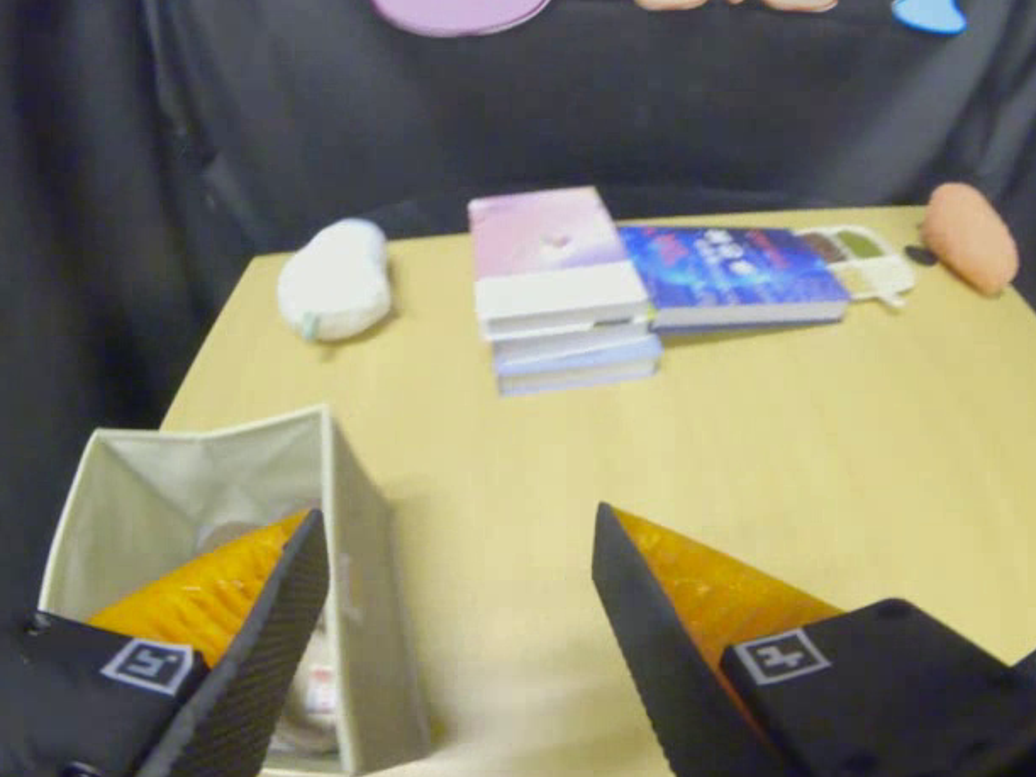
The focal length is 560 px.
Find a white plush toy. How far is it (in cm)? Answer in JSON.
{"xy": [333, 280], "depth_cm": 59.5}
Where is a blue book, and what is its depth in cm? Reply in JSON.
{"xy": [733, 275], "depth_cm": 56.0}
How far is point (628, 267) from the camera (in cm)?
53.8
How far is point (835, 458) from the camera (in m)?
0.41
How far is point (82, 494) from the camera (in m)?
0.30
